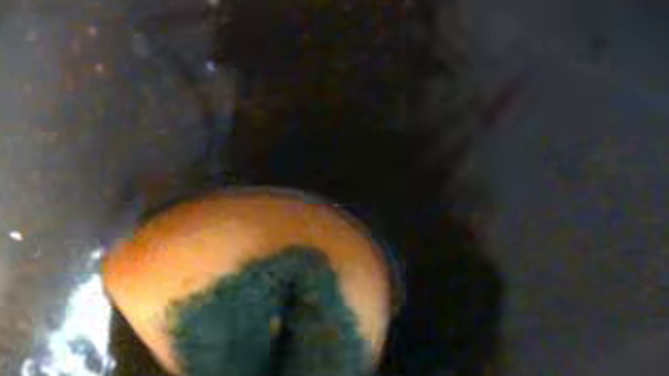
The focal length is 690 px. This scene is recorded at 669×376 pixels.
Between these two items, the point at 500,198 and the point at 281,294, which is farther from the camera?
the point at 500,198

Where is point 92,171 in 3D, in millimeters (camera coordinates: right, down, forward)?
(-35, -2, 98)

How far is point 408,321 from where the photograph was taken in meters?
0.10

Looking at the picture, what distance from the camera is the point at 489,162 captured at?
9.7 centimetres

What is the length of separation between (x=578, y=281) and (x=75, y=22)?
0.08 metres

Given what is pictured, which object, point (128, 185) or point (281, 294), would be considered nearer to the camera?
point (281, 294)

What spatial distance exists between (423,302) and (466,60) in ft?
0.11

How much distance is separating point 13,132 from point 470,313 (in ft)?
0.23

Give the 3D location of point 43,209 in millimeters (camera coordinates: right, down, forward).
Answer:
(-43, 3, 99)

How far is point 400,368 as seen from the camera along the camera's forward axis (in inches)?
4.00

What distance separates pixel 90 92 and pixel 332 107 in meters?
0.04

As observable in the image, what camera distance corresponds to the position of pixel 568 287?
0.10 m

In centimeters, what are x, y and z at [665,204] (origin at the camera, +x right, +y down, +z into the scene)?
(4.6, 0.2, 10.2)

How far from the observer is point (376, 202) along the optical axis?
0.10 metres

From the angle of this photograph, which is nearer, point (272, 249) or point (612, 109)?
point (272, 249)

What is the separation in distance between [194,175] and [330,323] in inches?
1.28

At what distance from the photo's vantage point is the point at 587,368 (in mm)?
107

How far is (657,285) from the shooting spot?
0.343 feet

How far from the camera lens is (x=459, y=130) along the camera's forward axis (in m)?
0.10

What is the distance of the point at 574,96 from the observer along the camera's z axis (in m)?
0.10

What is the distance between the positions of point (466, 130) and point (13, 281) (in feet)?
0.23
